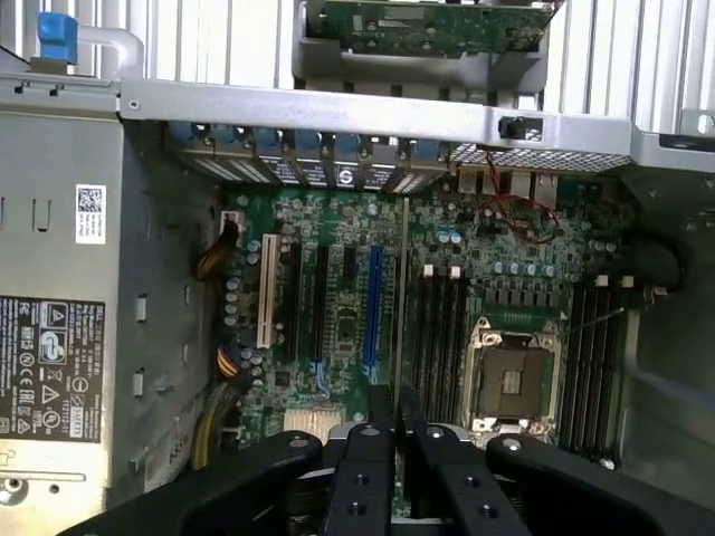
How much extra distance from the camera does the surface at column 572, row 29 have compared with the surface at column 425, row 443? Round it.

about 10 inches

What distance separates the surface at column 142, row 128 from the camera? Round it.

about 8 inches

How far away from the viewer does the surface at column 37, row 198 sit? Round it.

about 8 inches

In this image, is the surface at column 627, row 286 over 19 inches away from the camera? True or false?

false

